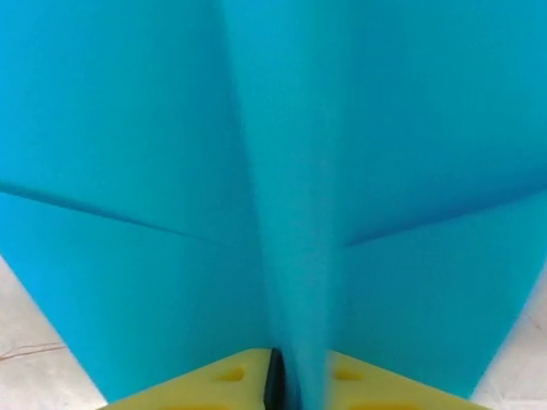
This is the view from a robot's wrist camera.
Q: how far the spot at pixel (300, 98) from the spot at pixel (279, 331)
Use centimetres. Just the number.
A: 4.4
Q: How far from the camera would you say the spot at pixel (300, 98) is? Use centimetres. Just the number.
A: 8.0
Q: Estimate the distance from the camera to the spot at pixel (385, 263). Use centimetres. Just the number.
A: 8.7
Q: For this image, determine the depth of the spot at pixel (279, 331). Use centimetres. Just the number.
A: 9.3
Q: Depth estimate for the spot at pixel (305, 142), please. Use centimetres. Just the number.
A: 8.2
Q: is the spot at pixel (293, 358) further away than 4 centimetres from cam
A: Yes
